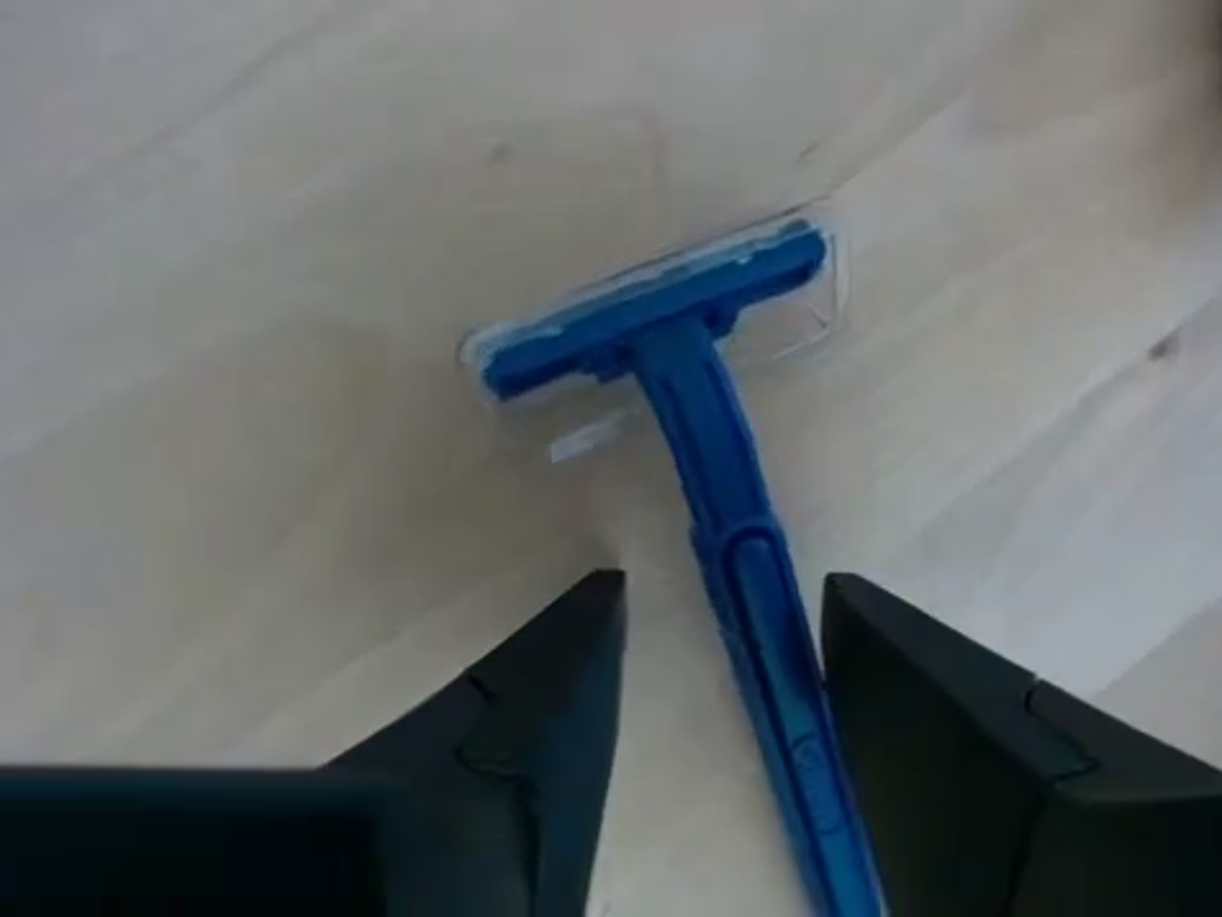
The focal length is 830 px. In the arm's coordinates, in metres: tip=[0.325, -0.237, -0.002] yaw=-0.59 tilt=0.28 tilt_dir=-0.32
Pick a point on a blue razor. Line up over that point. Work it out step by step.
Blue razor: at (697, 432)
Where the gripper would land: (718, 608)
Offset right in the image ≈ -0.006 m
Offset up in the image ≈ 0.026 m
Image right, in the arm's axes = (cos(yaw), sin(yaw)) = (cos(-0.59), sin(-0.59)) = (0.831, -0.556)
Image up, in the arm's axes = (-sin(yaw), cos(yaw)) = (0.556, 0.831)
Move = offset right × image right + offset up × image up = -0.006 × (0.831, -0.556) + 0.026 × (0.556, 0.831) = (0.009, 0.025) m
New position = tip + move = (0.325, -0.237) + (0.009, 0.025) = (0.334, -0.212) m
Length of the move = √(0.009² + 0.025²) = 0.027 m
Lined up before the move (within 0.02 m)? 0.027 ≥ 0.02, so no
